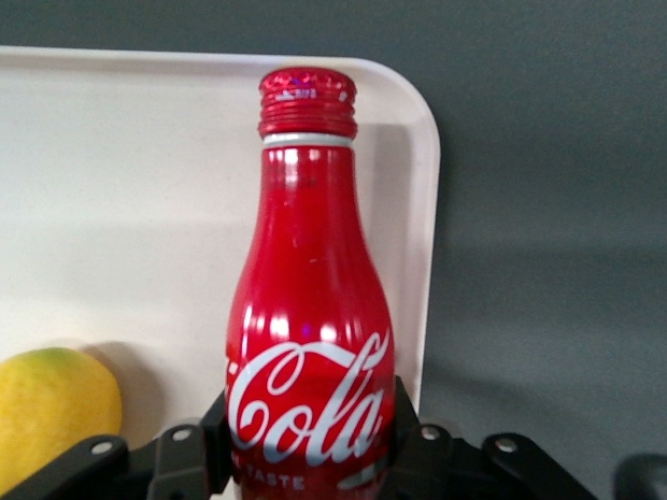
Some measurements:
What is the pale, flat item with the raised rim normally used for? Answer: Carrying or holding items
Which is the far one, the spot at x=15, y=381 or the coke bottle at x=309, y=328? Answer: The spot at x=15, y=381.
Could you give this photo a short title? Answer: Gripper Reaching a Red Bottle
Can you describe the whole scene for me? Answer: A shiny red Cola bottle with white script lettering sits between the black jaws of a gripper. Behind it is an off-white tray with a rounded corner, and a yellow fruit with a greenish top is at the lower left. The surface around the tray is dark grey.
